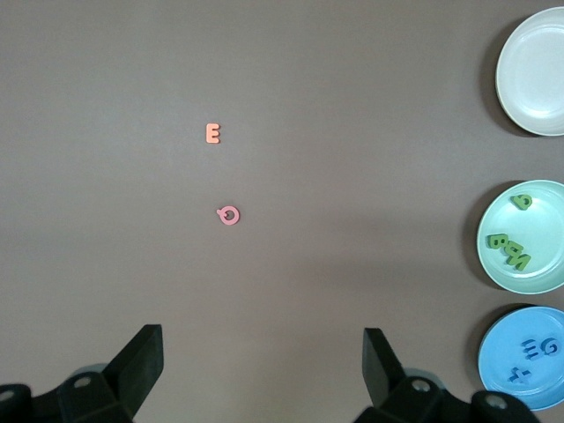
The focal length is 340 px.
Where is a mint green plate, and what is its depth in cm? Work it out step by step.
Location: (533, 225)
Edge pixels: (520, 183), (520, 293)
Apparent size = 293 - 183 = 110 px
Physical size ~ 19.0 cm
Depth = focal length * physical size / apparent size = 340 * 19.0 / 110 = 58.7 cm
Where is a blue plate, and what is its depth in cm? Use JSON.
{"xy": [522, 356], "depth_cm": 62.3}
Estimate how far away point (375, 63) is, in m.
0.560
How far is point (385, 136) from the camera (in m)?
0.575
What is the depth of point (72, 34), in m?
0.551
